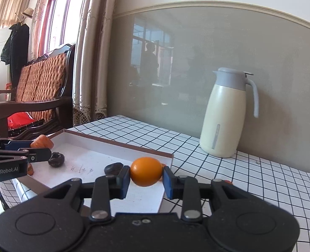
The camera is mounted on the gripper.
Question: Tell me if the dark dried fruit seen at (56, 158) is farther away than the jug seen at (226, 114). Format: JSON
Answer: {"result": false}

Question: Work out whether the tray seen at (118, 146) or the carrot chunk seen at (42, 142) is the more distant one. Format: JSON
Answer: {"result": "tray"}

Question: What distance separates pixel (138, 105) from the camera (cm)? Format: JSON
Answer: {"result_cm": 75.7}

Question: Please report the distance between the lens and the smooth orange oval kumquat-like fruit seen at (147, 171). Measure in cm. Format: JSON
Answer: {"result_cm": 13.2}

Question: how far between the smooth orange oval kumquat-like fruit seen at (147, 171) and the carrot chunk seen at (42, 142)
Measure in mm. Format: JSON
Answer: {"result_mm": 161}

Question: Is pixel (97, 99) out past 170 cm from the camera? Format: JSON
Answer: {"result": false}

